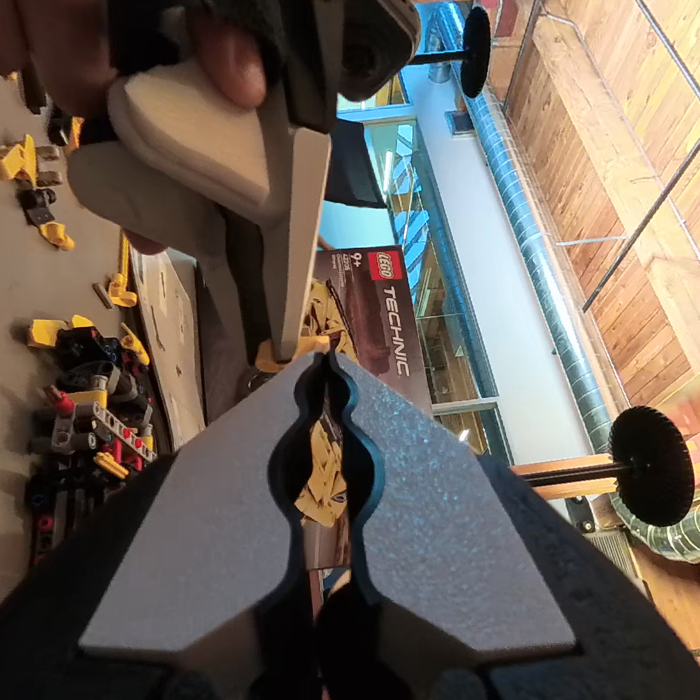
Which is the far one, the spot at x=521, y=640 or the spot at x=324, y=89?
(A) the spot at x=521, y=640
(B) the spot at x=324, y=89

(B) the spot at x=324, y=89

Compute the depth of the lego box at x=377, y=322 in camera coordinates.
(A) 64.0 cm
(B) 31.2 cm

(A) 64.0 cm

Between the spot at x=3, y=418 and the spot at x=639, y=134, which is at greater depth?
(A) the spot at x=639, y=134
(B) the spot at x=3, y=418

(A) the spot at x=639, y=134

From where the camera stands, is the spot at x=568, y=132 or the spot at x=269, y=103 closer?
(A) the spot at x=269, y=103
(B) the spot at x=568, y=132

(A) the spot at x=269, y=103

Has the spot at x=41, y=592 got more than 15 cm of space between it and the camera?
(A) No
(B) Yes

(A) No

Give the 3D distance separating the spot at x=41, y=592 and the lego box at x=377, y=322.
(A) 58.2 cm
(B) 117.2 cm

(A) 58.2 cm

